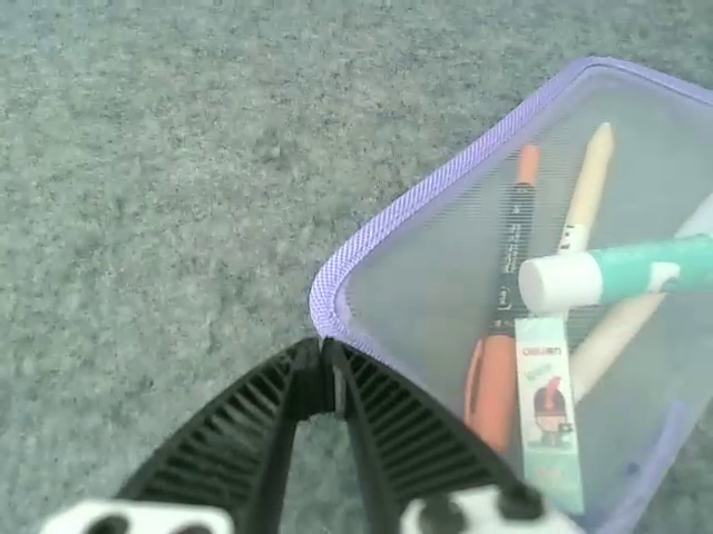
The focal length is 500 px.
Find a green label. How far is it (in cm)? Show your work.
Location: (680, 264)
Endpoints: (650, 244), (657, 291)
Size in the image = sqrt((657 - 650)^2 + (291 - 244)^2) = 48 px
Real size: about 1.8 cm
Distance = focal length * real size / size in the image = 500 * 1.8 / 48 = 18.8 cm
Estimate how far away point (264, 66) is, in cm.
26.6
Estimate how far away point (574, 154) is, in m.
0.247
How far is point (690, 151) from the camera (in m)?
0.253
